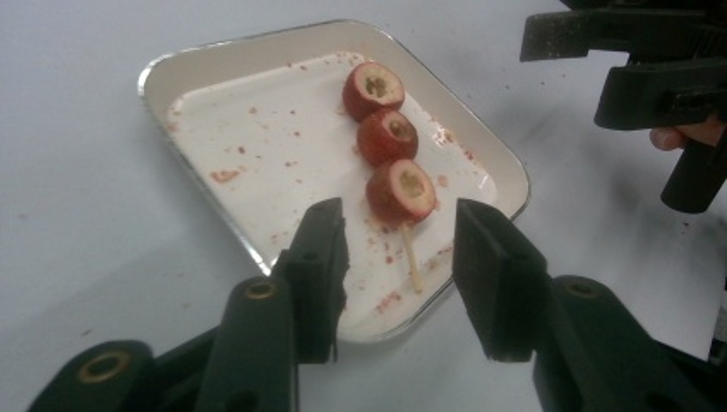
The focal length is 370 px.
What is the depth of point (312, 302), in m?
0.072
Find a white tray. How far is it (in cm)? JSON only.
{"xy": [240, 96], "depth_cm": 18.1}
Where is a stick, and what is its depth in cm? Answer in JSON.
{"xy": [405, 227], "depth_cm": 17.0}
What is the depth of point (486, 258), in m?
0.079
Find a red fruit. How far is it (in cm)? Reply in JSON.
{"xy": [374, 88], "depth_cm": 19.2}
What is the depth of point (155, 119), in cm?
13.9
